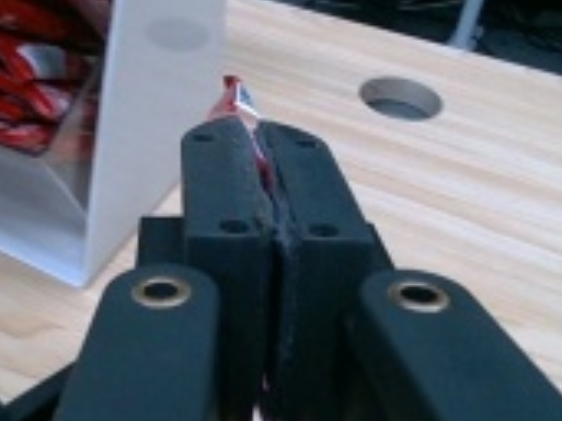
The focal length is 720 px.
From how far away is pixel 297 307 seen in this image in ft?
0.270

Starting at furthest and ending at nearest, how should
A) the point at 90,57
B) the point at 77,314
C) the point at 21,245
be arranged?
the point at 21,245 > the point at 77,314 > the point at 90,57

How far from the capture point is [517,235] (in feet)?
1.172

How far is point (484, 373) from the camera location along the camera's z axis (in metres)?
0.066

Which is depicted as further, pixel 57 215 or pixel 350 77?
pixel 350 77

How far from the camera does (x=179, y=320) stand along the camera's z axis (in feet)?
0.227

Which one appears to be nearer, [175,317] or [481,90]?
[175,317]

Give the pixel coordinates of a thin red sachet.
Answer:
(234, 100)

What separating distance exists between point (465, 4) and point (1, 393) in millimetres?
1749

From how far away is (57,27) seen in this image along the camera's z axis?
0.255 metres

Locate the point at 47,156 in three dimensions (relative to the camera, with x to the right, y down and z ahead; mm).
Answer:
(-81, -19, 241)

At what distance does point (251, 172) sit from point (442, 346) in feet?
0.125

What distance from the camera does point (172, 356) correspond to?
0.064m

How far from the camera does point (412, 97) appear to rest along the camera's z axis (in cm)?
46.4

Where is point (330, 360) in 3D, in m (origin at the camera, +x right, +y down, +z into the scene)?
(0.005, 0.017, 0.085)

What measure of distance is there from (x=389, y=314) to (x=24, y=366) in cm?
22.2

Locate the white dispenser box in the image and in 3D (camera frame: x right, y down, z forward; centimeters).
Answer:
(159, 11), at (-4.8, -7.8, 27.1)

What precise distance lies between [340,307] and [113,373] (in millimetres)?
30

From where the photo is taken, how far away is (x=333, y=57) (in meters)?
0.471
